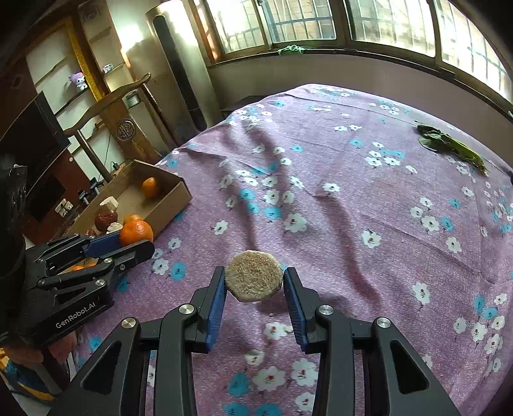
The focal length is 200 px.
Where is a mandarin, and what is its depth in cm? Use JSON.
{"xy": [136, 232], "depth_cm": 15.5}
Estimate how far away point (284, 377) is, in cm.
11.9
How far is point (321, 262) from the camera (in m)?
0.18
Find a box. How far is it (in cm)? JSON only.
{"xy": [175, 200], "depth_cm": 25.6}
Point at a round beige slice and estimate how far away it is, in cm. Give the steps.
Location: (253, 278)
Endpoints: (245, 250), (262, 300)
Apparent span = sqrt((262 - 245)^2 + (300 - 250)^2) = 53 px
Physical span: about 3.1 cm
Depth = focal length * physical span / apparent span = 200 * 3.1 / 53 = 11.7 cm
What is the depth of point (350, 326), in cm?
6.2
